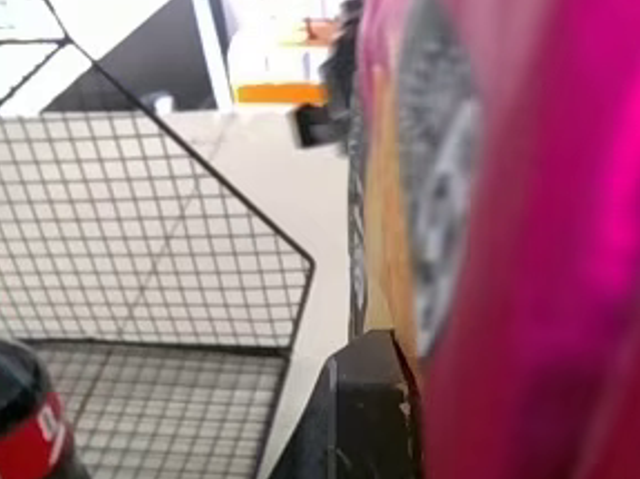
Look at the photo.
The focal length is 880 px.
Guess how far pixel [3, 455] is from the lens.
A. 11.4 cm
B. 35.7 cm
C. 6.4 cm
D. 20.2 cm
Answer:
B
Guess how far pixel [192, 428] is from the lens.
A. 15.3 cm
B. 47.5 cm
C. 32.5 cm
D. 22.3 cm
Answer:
B
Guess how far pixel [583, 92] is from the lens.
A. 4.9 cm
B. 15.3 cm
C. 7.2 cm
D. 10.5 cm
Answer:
C
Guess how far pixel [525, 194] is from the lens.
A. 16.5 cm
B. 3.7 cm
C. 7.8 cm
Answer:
C
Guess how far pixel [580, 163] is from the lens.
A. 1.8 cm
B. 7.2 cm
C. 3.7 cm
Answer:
B
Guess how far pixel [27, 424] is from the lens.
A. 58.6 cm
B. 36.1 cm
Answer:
B
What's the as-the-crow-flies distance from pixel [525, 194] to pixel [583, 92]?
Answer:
1.1 cm
